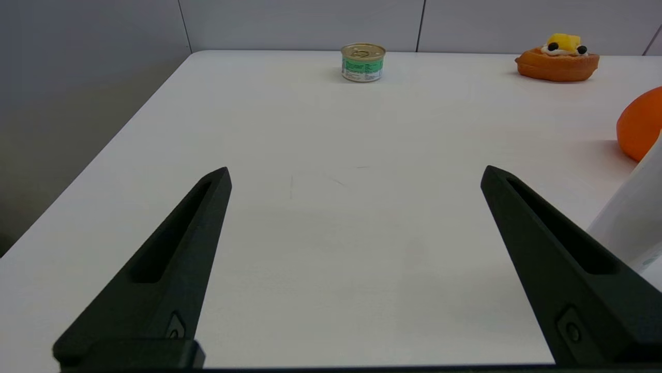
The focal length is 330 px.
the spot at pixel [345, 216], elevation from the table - 0 mm
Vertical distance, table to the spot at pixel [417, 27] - 41 mm
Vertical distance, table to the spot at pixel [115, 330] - 138 mm
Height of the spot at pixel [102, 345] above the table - 140 mm
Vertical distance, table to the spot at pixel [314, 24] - 43 mm
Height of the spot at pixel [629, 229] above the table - 56 mm
